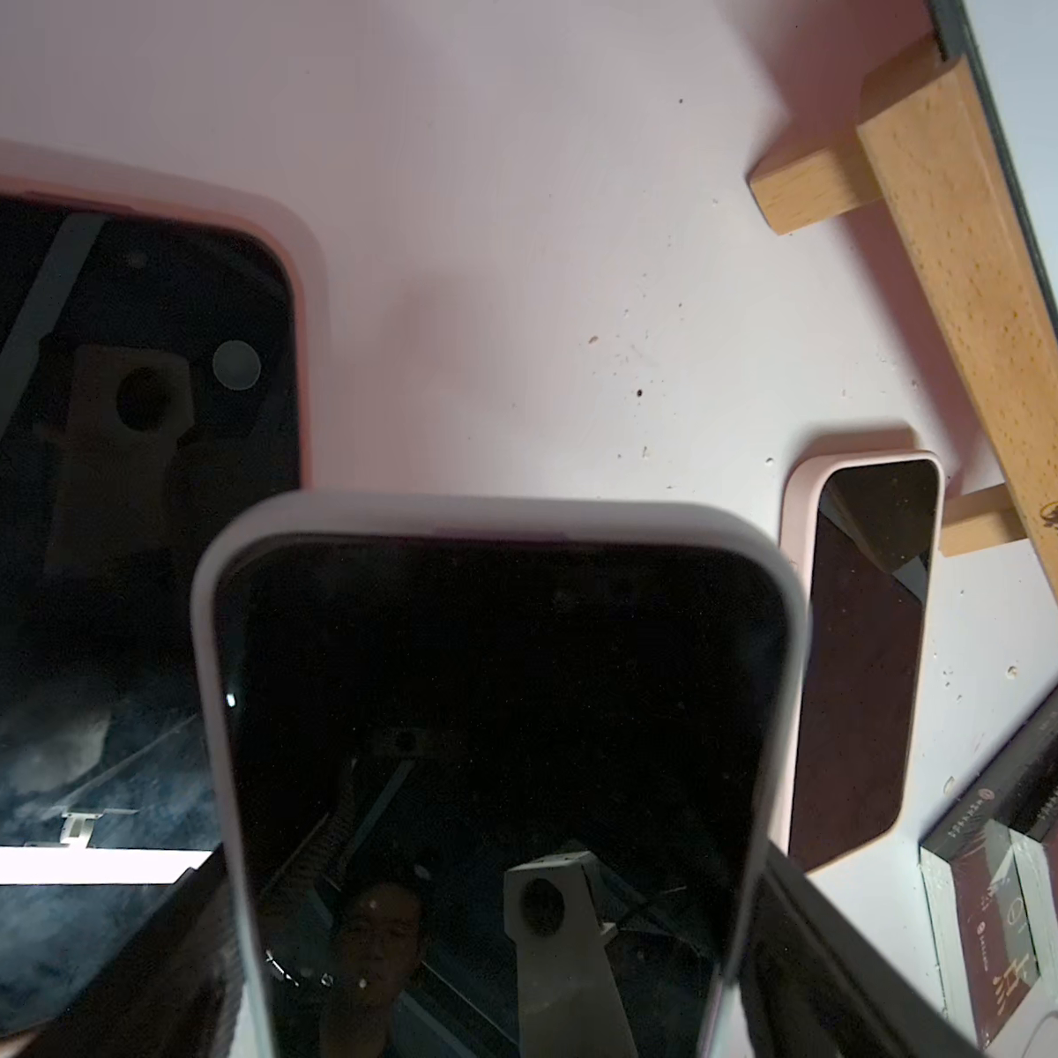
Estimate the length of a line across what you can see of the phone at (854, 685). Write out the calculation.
Physical size ≈ 15.4 cm
Edges: (850, 850), (862, 454)
Size in pixels = √((862 - 850)² + (850 - 454)²) = 396 px
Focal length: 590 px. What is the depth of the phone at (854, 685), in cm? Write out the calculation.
Depth = focal length × physical size / size in pixels = 590 × 15.4 / 396 = 22.9 cm
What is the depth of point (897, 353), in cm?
22.2
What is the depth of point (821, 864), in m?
0.24
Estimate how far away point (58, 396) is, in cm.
10.5
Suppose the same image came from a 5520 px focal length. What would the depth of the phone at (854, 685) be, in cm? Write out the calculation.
Depth = focal length × physical size / size in pixels = 5520 × 15.4 / 396 = 214.7 cm
